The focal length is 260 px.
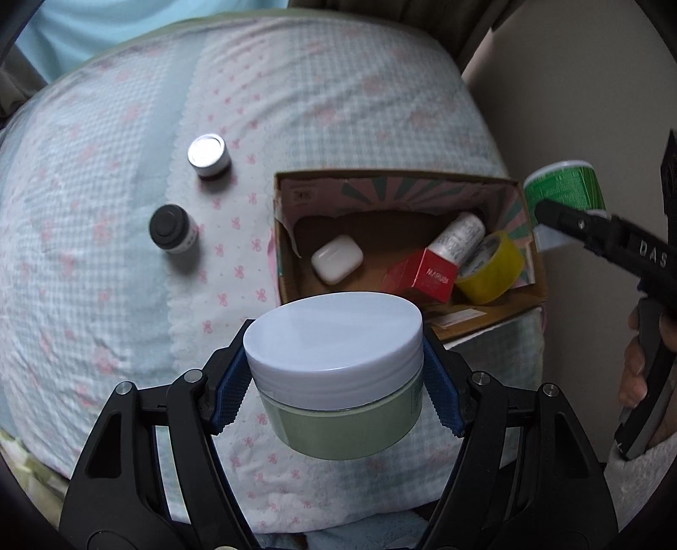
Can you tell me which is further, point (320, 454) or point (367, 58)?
point (367, 58)

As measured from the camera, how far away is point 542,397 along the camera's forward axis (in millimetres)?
56

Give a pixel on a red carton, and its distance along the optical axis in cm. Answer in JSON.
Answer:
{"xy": [427, 275], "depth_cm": 22.5}

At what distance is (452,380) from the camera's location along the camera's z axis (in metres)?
0.069

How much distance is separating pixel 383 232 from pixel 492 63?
2.282ft

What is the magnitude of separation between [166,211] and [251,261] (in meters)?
0.122

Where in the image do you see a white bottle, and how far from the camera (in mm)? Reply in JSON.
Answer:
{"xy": [458, 236], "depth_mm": 300}

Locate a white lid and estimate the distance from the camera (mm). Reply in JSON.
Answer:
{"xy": [338, 380], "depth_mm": 63}

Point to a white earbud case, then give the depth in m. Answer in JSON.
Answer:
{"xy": [337, 259], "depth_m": 0.295}

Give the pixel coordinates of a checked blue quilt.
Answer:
(105,211)

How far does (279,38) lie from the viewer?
0.378m

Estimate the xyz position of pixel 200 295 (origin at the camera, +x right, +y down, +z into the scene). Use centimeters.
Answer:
(-16.7, 4.4, 28.1)

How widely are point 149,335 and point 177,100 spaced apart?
373 mm

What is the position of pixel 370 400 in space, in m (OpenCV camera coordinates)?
(0.009, 0.040, 0.065)

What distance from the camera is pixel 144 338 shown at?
0.825 ft

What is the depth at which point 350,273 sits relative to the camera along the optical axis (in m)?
0.315

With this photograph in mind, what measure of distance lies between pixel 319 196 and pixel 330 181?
0.104 feet

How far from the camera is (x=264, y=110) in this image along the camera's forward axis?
1.112ft

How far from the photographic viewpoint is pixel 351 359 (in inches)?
2.60

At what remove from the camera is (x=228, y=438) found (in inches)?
9.57

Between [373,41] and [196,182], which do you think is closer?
[196,182]

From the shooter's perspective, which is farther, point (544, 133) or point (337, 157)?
point (544, 133)

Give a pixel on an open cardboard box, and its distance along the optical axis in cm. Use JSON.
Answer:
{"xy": [383, 181], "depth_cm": 25.9}
